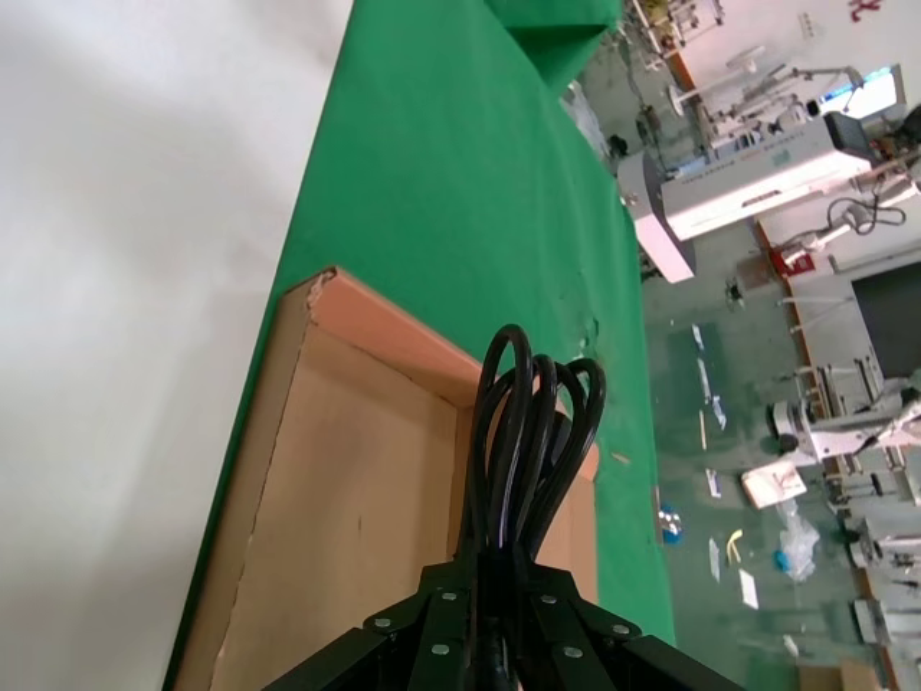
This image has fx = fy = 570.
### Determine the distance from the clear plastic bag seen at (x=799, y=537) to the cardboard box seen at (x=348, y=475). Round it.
4.70 meters

